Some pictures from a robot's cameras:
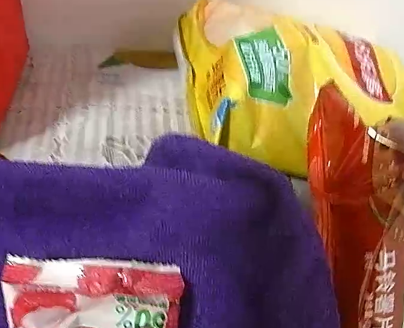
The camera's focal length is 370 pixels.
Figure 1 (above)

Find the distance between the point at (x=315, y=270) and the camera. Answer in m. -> 0.115 m
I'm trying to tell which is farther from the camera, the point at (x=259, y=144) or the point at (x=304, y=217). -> the point at (x=259, y=144)
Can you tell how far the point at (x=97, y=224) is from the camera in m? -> 0.129 m
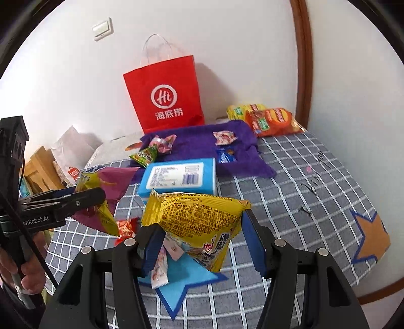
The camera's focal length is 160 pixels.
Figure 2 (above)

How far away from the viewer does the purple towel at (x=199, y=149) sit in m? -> 0.456 m
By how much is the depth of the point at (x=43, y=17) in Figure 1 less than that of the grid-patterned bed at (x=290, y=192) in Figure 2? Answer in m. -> 0.070 m
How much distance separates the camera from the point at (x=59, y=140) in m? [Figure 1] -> 0.187 m
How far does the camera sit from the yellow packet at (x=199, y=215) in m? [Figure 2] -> 0.105 m
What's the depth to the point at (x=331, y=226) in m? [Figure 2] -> 0.216 m
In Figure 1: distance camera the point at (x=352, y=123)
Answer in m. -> 0.144 m
